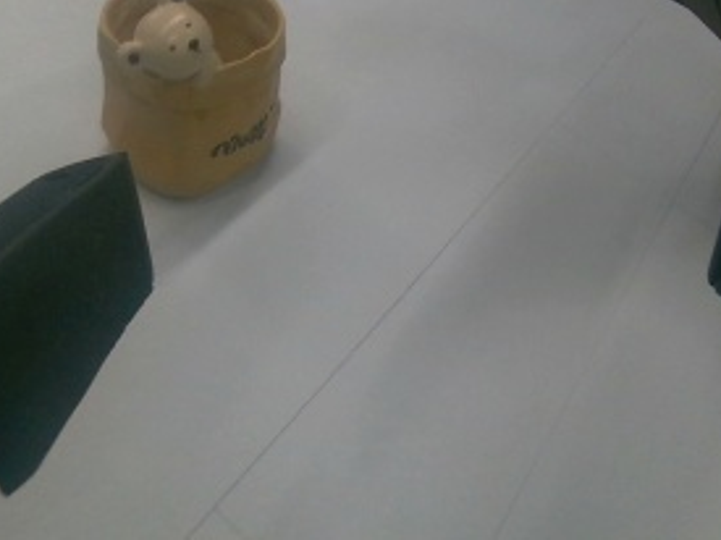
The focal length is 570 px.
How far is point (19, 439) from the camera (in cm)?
6.2
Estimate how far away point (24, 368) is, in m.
0.062
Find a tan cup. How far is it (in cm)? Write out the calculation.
Pixel: (195, 129)
Endpoints: (106, 82), (279, 82)
Span in the image = 279 − 106 = 173 px
Real span ≈ 7.3 cm
Distance = focal length × real span ÷ span in the image = 570 × 7.3 ÷ 173 = 24.1 cm
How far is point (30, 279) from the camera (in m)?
0.062
